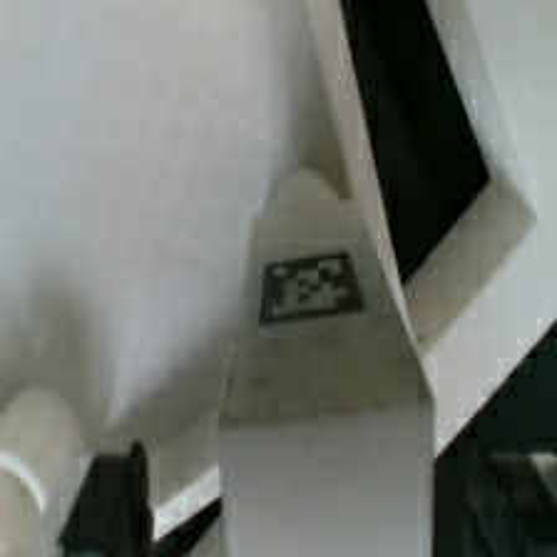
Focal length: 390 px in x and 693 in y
Measured from the camera, point 433,222 is 13.6 centimeters away.
From the viewpoint of this photo, point 46,239 is 12.3 centimeters away.
The vector from point 46,140 to point 433,222 has a length of 12.5 centimeters.
A straight line from point 200,257 to point 46,239 would be 4.8 centimeters long.
The depth at point 284,165 is 11.8 centimeters.
The z-distance from the camera to point 200,257 is 12.4 centimeters.
The vector from point 88,441 to point 284,165 has a length of 8.7 centimeters.
